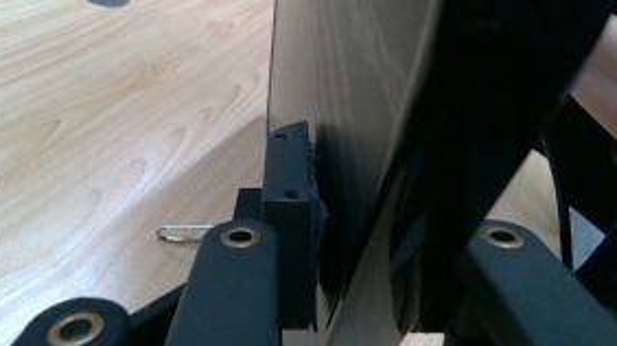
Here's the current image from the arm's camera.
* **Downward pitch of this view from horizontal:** 43 deg
